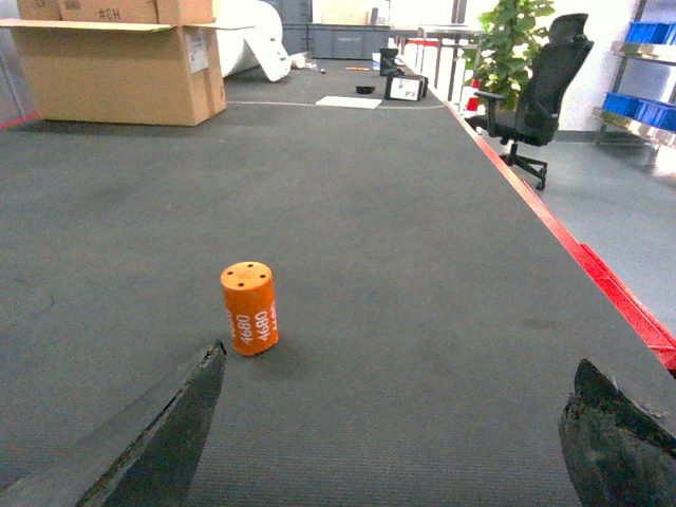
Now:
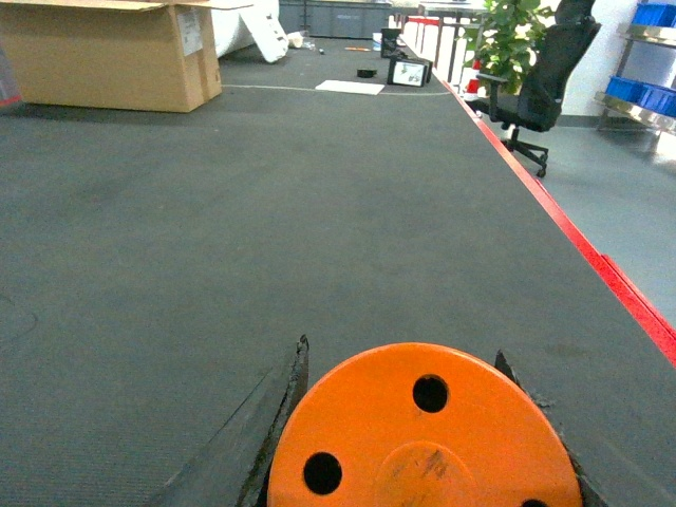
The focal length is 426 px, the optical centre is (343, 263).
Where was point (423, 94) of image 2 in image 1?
[418, 107]
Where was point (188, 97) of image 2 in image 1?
[194, 112]
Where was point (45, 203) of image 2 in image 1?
[61, 204]
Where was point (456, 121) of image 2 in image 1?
[450, 131]
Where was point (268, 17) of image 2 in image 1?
[272, 39]
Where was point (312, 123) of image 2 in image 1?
[311, 133]
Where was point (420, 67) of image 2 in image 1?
[416, 82]
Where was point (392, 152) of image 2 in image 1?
[386, 158]
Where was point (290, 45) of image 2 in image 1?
[293, 66]
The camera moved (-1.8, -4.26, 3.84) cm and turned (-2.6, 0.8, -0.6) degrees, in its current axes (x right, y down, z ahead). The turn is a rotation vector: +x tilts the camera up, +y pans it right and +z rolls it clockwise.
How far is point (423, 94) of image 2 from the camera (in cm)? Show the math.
Same point in image 1: (418, 107)
Lens distortion: small
Corrected for the turn = (418, 107) rotated by (2.6, -0.8, 0.6) degrees = (415, 86)
Disparity in x = 415 - 423 = -8 px, too small to triangulate
Depth by eye: about 141.5 cm
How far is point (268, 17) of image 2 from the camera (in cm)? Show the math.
Same point in image 1: (272, 39)
Lens distortion: small
Corrected for the turn = (272, 39) rotated by (2.6, -0.8, 0.6) degrees = (266, 12)
Disparity in y = 12 - 17 = -5 px, too small to triangulate
Depth by eye: about 184.4 cm
